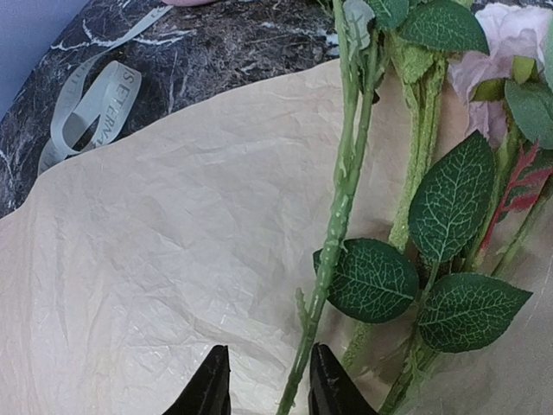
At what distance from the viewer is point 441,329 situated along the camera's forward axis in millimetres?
88

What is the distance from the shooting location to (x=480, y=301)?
7.9cm

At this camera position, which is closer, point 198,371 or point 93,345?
point 198,371

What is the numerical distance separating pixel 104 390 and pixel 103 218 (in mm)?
110

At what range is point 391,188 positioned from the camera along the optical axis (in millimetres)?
127

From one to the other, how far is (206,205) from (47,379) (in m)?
0.19

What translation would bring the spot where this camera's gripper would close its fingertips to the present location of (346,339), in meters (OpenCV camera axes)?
(0.033, 0.004, 0.022)

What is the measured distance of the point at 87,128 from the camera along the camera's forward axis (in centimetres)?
20.3

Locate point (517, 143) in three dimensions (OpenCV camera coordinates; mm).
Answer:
(97, -25, 85)

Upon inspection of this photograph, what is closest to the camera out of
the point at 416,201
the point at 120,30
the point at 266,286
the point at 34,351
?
the point at 416,201

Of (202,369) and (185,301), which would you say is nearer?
(202,369)

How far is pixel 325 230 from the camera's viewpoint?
0.13 m

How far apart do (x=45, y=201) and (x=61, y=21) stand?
0.35 m

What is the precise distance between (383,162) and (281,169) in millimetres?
50

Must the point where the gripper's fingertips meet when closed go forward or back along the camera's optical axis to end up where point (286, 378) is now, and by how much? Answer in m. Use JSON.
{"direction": "forward", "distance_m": 0.025}

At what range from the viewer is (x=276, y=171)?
0.14m

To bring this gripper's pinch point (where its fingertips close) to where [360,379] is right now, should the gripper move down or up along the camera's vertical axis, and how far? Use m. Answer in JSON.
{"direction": "down", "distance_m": 0.021}

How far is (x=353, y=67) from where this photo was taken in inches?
3.84

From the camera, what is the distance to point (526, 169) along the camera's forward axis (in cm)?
8.2

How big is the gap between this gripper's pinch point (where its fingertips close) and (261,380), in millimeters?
39

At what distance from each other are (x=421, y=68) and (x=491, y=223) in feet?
0.23

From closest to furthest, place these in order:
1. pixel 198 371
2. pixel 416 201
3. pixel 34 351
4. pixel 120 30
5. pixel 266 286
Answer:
pixel 198 371 → pixel 416 201 → pixel 266 286 → pixel 34 351 → pixel 120 30

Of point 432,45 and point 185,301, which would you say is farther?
point 185,301

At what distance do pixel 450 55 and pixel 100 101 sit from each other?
0.778 ft

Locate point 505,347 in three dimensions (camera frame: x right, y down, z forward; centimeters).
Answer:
(10.4, 6.1, 9.1)

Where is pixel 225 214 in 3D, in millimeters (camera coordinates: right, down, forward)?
(-22, 3, 146)

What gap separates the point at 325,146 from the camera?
142mm
